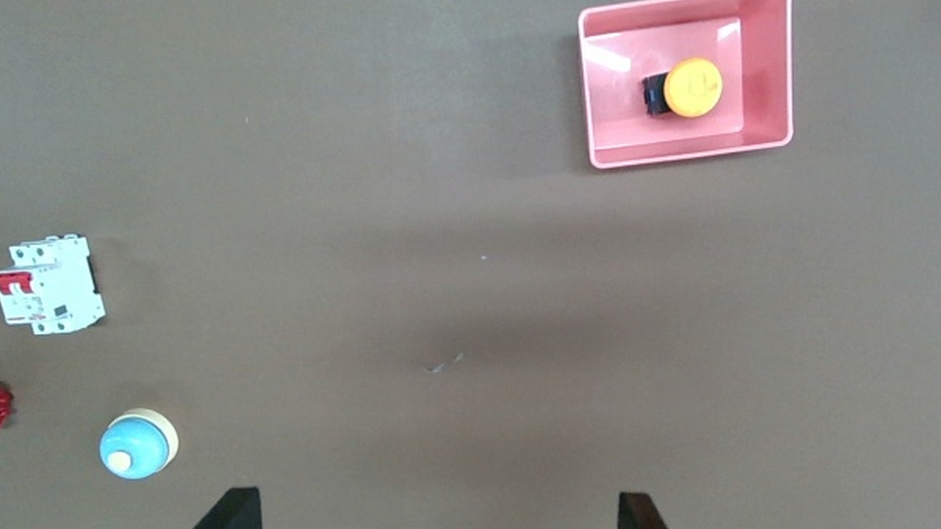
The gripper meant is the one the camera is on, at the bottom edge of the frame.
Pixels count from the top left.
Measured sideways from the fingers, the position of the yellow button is 155 mm to the right.
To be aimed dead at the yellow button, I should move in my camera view up.
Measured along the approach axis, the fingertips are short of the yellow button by 270 mm.
